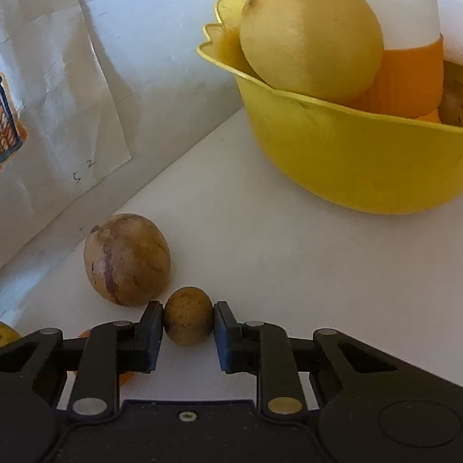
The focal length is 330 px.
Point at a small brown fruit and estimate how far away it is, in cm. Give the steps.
Pixel: (126, 254)
Opposite edges: (89, 279), (166, 241)
Size in pixels = √((166 - 89)² + (279 - 241)²) = 86 px
Actual size ≈ 4.7 cm
Distance from the camera = focal length × actual size / size in pixels = 330 × 4.7 / 86 = 18.0 cm
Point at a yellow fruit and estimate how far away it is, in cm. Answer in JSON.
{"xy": [311, 37], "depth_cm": 9.3}
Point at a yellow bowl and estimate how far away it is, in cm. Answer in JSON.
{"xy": [365, 161], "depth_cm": 13.3}
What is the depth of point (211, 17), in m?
0.207
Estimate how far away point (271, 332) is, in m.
0.090
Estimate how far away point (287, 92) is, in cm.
11.7
